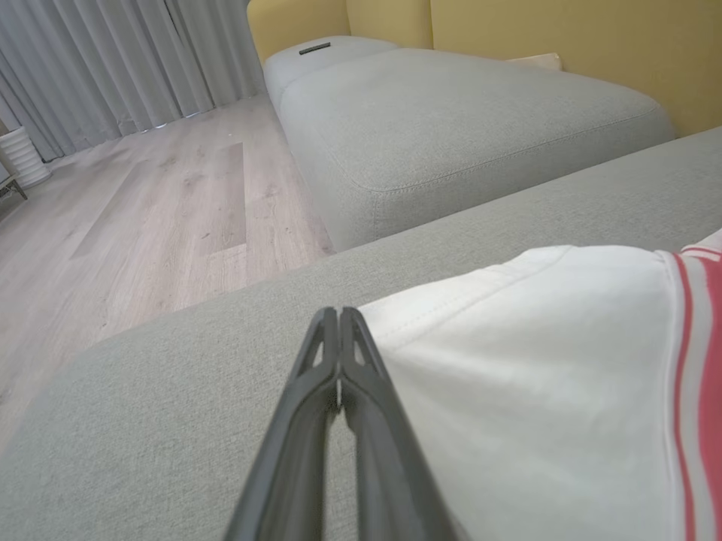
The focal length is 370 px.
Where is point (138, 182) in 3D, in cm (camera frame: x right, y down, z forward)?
(-123.8, -49.1, 197.2)

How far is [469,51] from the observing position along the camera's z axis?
48.37 inches

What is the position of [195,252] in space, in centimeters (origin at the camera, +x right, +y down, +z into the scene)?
(-56.4, -6.1, 121.5)

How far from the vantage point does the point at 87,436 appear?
0.794 feet

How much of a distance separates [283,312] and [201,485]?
14.1cm

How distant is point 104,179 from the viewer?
2203 mm

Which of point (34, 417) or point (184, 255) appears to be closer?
point (34, 417)

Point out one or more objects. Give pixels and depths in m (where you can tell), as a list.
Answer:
- grey ottoman [456, 119]: 0.633 m
- white sleeve [571, 361]

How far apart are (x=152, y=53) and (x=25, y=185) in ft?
4.840

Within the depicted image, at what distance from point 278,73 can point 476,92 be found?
4.271ft

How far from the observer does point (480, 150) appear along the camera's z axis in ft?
1.863

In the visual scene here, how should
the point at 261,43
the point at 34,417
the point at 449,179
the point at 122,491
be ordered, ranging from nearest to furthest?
the point at 122,491, the point at 34,417, the point at 449,179, the point at 261,43

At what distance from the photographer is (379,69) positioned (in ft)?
3.463

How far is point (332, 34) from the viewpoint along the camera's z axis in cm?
244.0

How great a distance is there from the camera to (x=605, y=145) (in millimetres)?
588

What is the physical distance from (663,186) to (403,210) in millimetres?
297

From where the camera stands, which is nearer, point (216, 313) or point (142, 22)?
point (216, 313)

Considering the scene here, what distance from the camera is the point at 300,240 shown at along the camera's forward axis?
3.768 ft
